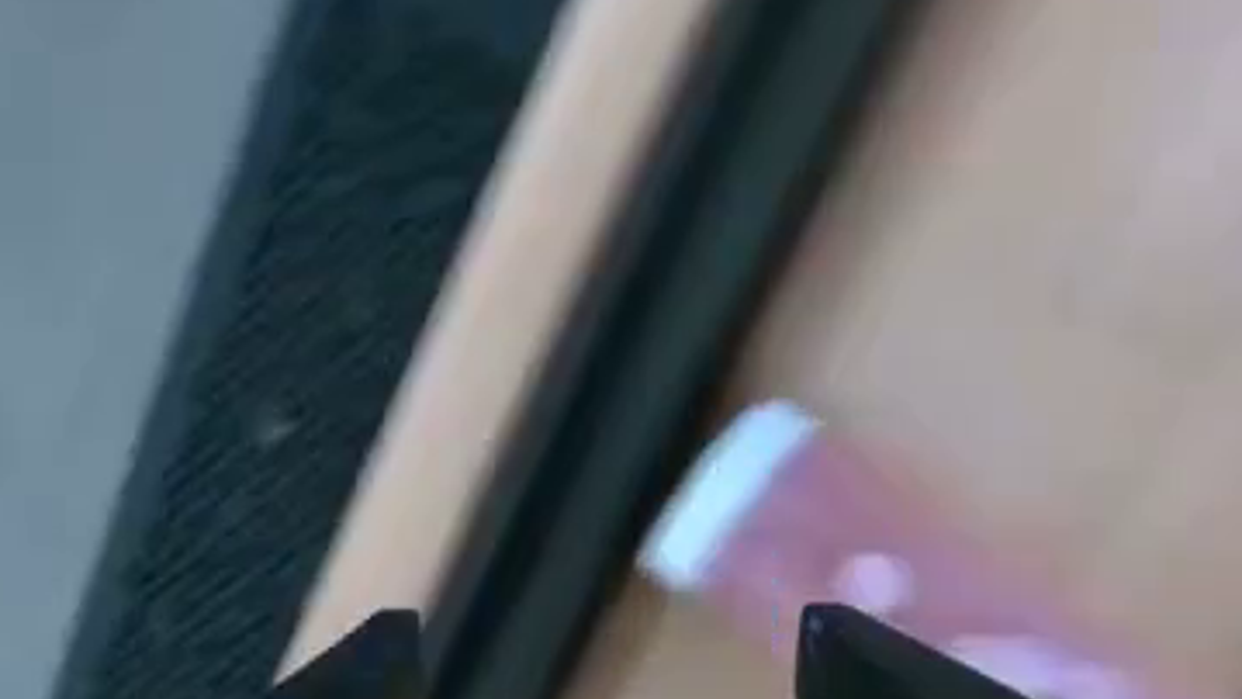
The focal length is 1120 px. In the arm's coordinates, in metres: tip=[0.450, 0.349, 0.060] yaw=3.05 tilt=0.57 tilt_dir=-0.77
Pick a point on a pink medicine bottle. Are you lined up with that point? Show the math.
Pink medicine bottle: at (842, 565)
Spot straight below the gripper: (746, 598)
Gap right in the image ≈ 0.013 m
Gap up in the image ≈ 0.004 m
Image right, in the arm's axes = (cos(yaw), sin(yaw)) = (cos(3.05), sin(3.05)) = (-0.996, 0.091)
Image up, in the arm's axes = (-sin(yaw), cos(yaw)) = (-0.091, -0.996)
Move = gap right × image right + gap up × image up = 0.013 × (-0.996, 0.091) + 0.004 × (-0.091, -0.996) = (-0.013, -0.003) m
Target = tip + move = (0.450, 0.349) + (-0.013, -0.003) = (0.437, 0.346) m
Length of the move = √((-0.013)² + (-0.003)²) = 0.013 m
Lined up (within 0.02 m)? 0.013 < 0.02, so yes
